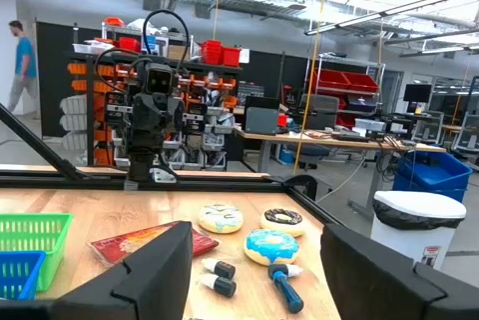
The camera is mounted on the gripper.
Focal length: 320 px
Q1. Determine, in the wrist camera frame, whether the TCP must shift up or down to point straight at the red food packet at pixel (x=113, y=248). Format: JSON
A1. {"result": "down"}

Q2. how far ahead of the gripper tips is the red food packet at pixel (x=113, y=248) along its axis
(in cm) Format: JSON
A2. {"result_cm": 29.5}

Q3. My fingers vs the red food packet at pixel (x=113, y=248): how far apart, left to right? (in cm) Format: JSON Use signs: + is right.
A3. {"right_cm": -16.7}

